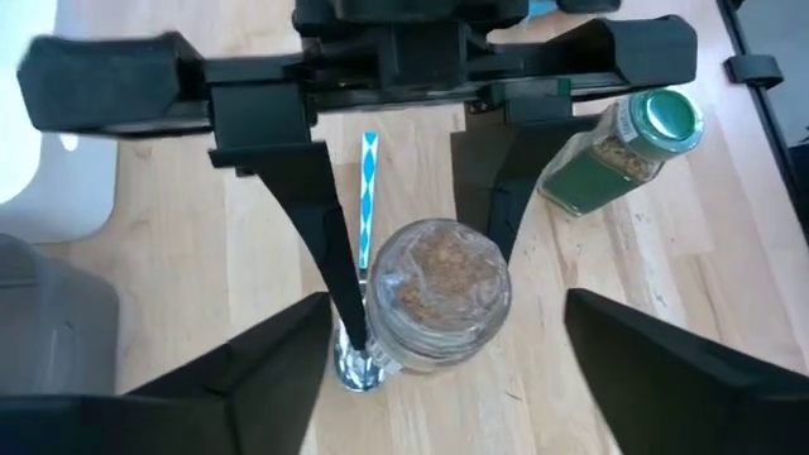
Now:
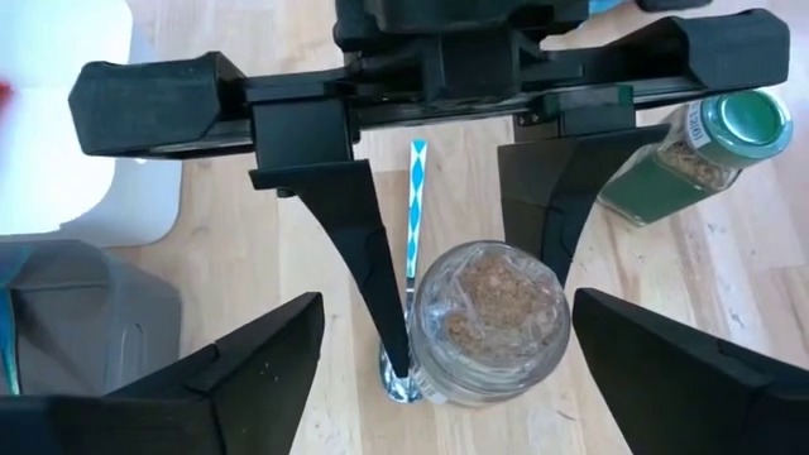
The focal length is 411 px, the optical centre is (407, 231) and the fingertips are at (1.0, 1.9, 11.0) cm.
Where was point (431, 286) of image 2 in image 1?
[386, 261]
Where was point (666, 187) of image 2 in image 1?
[600, 178]
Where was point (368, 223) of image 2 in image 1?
[326, 201]
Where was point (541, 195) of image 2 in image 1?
[487, 178]
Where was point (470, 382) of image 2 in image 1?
[423, 346]
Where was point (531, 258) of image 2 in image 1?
[478, 233]
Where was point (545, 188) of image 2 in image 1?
[491, 172]
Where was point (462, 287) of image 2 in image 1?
[414, 260]
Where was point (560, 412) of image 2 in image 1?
[508, 393]
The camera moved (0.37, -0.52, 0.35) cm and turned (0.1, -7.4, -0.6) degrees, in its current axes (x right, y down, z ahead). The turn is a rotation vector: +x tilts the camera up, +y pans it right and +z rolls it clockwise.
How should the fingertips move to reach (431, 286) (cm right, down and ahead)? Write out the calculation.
Same point in image 1: (386, 261)
Lens distortion: small
Without the rotation = (386, 261) rotated by (-0.1, 7.4, 0.6) degrees = (439, 262)
Shift in y = 262 - 286 = -24 px
Pixels from centre = 262 - 231 = 31 px
Depth = (focal length * move down - pixels from centre * move ahead) / shift = (411 * (-0.52) - 31 * 0.35) / (-24) = (-213.72 - 10.85) / (-24) = -224.57 / (-24) = 9.4 cm
Right of the camera = (x - centre x) * depth / focal length = (431 - 407) * 9.4 / 411 = 0.5 cm
Down from the camera = (y - centre y) * depth / focal length = (286 - 231) * 9.4 / 411 = 1.3 cm
Offset = (right, down, depth) - fingertips = (0.5, 1.3, 9.4) - (1.0, 1.9, 11.0) = (-0.5, -0.6, -1.6) cm
If I closed now, would that point be between the fingertips? maybe
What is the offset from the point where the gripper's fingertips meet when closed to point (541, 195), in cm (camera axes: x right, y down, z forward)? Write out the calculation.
Same point in image 1: (487, 178)
Lens distortion: small
Without the rotation = (487, 178) rotated by (-0.1, 7.4, 0.6) degrees = (544, 178)
Shift in y = 178 - 195 = -17 px
Pixels from centre = 178 - 231 = -53 px
Depth = (focal length * move down - pixels from centre * move ahead) / shift = (411 * (-0.52) - (-53) * 0.35) / (-17) = (-213.72 - (-18.55)) / (-17) = -195.17 / (-17) = 11.5 cm
Right of the camera = (x - centre x) * depth / focal length = (541 - 407) * 11.5 / 411 = 3.7 cm
Down from the camera = (y - centre y) * depth / focal length = (195 - 231) * 11.5 / 411 = -1.0 cm
Offset = (right, down, depth) - fingertips = (3.7, -1.0, 11.5) - (1.0, 1.9, 11.0) = (2.7, -2.9, 0.5) cm
If I closed now, would that point be between the fingertips? no
